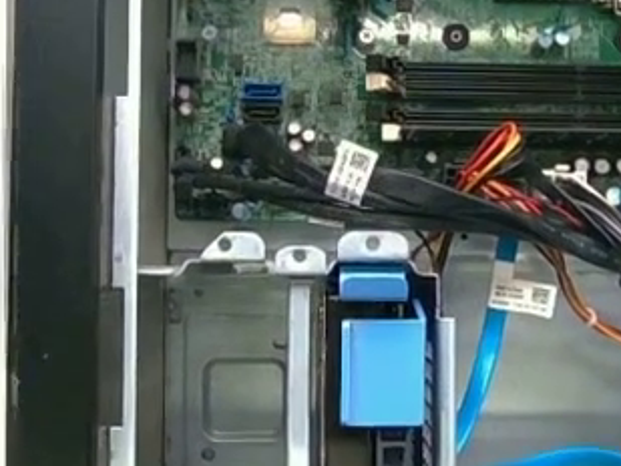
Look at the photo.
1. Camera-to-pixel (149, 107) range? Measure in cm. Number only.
30.0
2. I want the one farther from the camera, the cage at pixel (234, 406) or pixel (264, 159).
cage at pixel (234, 406)
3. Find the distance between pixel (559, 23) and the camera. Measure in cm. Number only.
33.7
